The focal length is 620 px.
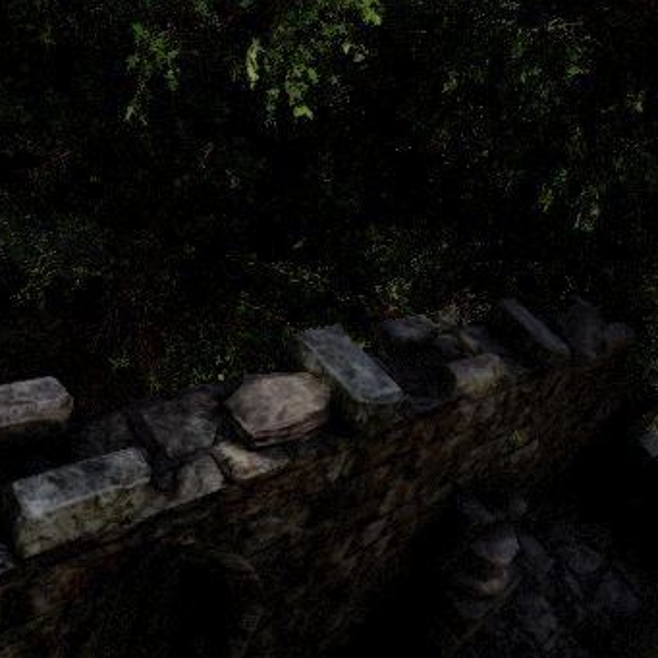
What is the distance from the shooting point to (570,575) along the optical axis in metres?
10.1

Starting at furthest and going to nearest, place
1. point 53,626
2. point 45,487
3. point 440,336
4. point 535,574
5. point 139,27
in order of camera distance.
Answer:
point 535,574 > point 440,336 > point 139,27 > point 53,626 > point 45,487

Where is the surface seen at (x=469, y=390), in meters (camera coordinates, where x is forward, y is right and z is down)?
(4.94, 1.16, 0.49)

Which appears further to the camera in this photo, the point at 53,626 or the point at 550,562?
the point at 550,562

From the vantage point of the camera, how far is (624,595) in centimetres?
1014

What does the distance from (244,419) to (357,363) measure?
909 millimetres

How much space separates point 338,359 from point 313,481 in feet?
2.61

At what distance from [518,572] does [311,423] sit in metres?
7.46

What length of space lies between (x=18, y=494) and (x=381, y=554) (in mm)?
4169

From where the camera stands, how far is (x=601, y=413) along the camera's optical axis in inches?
356

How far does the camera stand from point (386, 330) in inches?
192

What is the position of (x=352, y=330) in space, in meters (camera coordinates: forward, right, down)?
(6.83, 0.30, 0.00)

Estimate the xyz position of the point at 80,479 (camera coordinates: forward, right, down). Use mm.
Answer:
(2872, -1031, 627)

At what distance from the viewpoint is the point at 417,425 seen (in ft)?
15.4

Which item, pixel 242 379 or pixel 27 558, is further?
pixel 242 379

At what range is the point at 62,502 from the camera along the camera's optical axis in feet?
9.13

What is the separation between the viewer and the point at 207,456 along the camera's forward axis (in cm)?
354

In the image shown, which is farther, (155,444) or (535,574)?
(535,574)

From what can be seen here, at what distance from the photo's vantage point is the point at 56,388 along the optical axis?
127 inches

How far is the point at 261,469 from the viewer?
361 centimetres

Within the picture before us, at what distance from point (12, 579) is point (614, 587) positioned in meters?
10.1

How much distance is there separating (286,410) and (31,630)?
155 centimetres

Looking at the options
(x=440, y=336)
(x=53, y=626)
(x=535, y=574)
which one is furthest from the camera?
(x=535, y=574)
